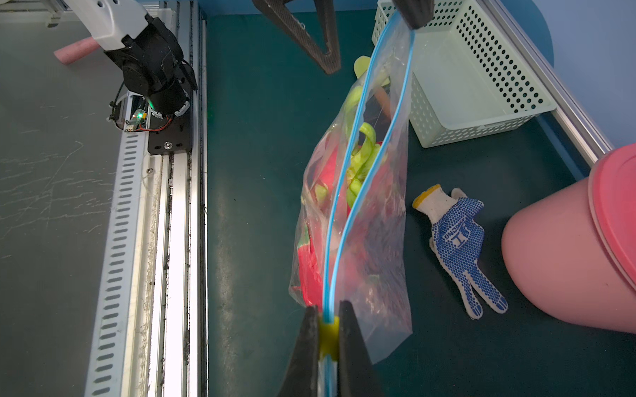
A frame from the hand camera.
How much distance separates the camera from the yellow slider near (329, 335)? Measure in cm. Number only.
8.1
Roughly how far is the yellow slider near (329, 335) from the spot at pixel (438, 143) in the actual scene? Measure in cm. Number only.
47.8
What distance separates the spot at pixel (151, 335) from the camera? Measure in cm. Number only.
32.3
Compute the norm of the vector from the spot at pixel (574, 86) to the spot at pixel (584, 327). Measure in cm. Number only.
43.6
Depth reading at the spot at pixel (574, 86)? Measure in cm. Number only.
48.7
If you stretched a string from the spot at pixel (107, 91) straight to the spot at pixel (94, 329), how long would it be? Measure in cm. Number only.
40.6
